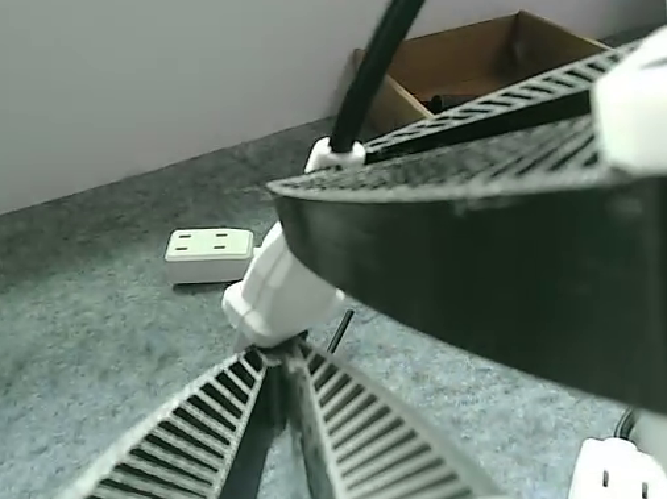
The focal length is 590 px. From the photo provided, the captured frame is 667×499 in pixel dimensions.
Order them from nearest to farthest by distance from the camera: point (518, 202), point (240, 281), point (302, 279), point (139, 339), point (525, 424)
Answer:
point (518, 202) < point (302, 279) < point (525, 424) < point (139, 339) < point (240, 281)

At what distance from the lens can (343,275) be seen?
0.080 meters

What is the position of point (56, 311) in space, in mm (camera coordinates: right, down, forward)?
(-160, 36, 336)

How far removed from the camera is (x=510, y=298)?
0.188 feet

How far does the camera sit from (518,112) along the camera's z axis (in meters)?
0.096

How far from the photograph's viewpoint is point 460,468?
8.6 cm

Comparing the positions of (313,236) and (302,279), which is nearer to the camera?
(313,236)

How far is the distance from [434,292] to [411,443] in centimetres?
3.6

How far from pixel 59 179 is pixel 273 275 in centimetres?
37.9

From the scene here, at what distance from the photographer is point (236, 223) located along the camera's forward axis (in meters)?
0.389

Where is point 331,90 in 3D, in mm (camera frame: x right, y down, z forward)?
(-2, -130, 486)

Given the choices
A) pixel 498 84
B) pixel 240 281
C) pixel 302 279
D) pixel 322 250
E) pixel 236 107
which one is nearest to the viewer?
pixel 322 250

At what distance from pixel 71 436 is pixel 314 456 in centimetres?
20.5

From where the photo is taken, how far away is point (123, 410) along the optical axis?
27.3 cm

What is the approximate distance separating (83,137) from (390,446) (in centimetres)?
40.2

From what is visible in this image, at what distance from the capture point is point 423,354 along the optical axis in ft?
0.922

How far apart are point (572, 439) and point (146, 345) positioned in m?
0.204

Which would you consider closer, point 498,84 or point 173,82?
point 173,82

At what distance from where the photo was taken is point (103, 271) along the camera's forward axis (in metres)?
0.363

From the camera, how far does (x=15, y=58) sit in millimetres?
383

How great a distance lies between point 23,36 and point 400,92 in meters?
0.248

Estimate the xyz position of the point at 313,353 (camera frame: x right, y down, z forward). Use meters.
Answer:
(-0.004, 0.021, 0.119)
